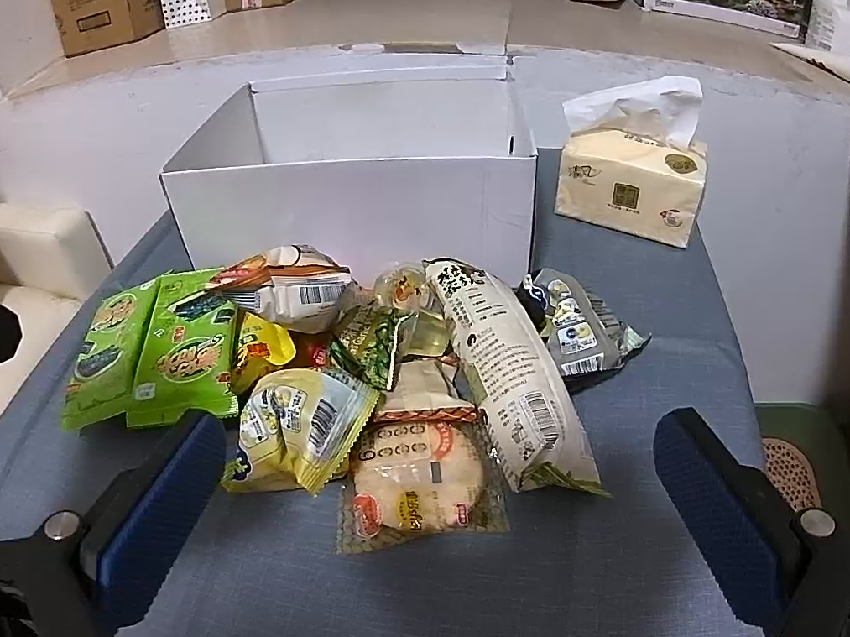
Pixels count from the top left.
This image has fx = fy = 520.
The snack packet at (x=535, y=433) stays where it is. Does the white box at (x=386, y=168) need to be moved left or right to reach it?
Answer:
Right
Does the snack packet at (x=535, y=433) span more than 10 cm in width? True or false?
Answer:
False
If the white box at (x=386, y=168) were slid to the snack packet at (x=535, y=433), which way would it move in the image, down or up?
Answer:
Down
